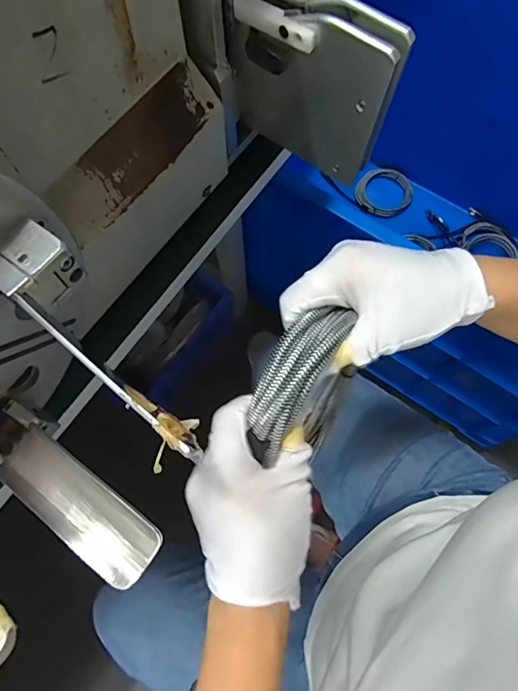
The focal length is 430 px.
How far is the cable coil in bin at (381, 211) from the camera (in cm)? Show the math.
Opposite edges: (354, 193), (413, 193)
Actual size: about 16.2 cm
Size in pixels = 413 - 354 = 59 px
Depth = focal length * actual size / size in pixels = 430 * 16.2 / 59 = 118.1 cm
